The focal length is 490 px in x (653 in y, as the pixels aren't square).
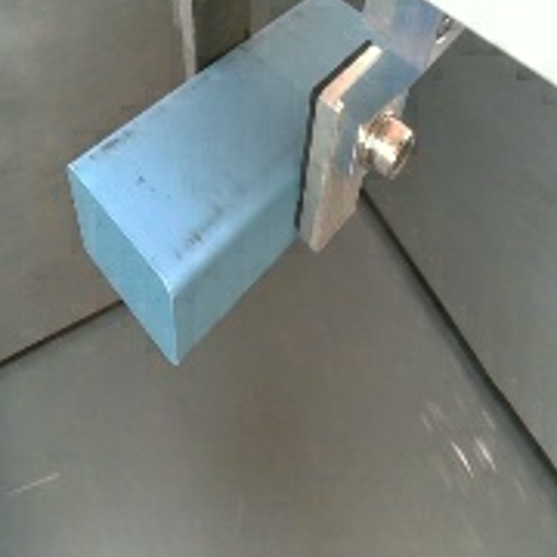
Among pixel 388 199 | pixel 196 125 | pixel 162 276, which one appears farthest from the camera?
pixel 388 199

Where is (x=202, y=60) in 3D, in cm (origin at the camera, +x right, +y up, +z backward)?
(-2.3, 5.0, -14.4)

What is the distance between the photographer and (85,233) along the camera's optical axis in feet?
0.42

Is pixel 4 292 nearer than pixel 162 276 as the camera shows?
No

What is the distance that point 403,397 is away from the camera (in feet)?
1.08

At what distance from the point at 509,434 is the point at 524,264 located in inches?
3.24

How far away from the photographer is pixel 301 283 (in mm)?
362

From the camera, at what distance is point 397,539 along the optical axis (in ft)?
0.95

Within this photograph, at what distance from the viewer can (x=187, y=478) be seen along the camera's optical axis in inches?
11.51

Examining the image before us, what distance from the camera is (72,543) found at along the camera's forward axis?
26.9cm

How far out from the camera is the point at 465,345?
0.35m

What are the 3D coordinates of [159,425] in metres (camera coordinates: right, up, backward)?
(-0.076, -0.070, -0.305)

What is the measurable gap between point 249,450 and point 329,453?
50 mm

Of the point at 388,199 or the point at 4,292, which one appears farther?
the point at 388,199

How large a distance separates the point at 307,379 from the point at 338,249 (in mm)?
89

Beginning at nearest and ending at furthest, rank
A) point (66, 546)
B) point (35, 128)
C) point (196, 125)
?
point (196, 125) < point (66, 546) < point (35, 128)

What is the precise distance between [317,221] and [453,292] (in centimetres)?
24.4

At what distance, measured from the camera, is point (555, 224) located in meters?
0.32

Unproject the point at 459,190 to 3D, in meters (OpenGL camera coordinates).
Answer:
(0.127, 0.047, -0.353)

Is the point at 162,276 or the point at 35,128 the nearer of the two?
the point at 162,276

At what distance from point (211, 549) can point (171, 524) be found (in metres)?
0.03

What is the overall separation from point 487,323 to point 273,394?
14.6cm

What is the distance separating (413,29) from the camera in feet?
0.34
